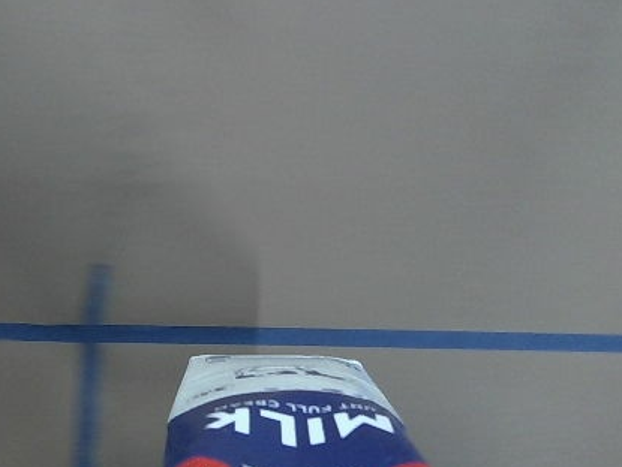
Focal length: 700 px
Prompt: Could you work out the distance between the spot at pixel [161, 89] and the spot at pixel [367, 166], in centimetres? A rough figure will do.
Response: 12

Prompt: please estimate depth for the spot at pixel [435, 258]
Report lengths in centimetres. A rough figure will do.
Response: 40

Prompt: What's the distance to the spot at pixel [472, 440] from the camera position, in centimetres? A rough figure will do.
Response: 40

